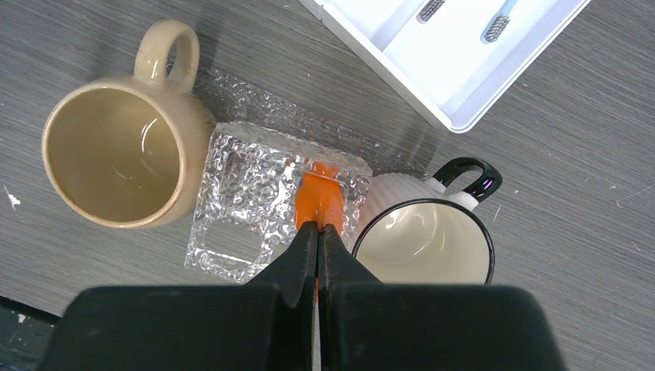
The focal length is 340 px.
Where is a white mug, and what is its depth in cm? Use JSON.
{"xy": [424, 243], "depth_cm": 29.4}
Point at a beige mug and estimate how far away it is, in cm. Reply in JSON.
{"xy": [128, 131], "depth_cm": 24.7}
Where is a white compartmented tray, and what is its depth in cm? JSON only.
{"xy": [451, 73], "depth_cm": 27.0}
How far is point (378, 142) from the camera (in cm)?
28.6
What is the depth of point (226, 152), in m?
0.201
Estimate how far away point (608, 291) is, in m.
0.322
